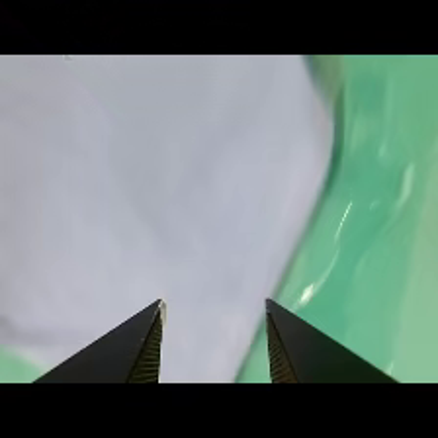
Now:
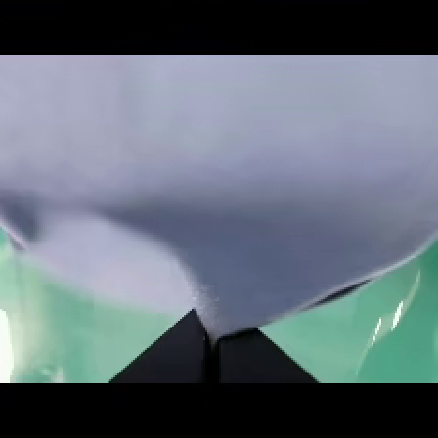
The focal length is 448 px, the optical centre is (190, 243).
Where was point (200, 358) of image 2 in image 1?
on the gripper
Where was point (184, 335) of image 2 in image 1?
on the gripper
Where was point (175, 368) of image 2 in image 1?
on the gripper
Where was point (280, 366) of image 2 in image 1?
on the gripper
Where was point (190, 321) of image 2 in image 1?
on the gripper
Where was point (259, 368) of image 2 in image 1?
on the gripper
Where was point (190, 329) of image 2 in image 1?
on the gripper
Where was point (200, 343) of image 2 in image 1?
on the gripper
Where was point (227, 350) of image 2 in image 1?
on the gripper
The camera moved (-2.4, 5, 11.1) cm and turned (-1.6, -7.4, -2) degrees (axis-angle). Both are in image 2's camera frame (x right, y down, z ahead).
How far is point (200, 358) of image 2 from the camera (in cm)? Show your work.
Same point in image 1: it moves with the camera, so can't triangulate
Estimated depth ~ 11.8 cm
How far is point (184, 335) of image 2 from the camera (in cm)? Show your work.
Same point in image 1: it moves with the camera, so can't triangulate
Estimated depth ~ 13.2 cm
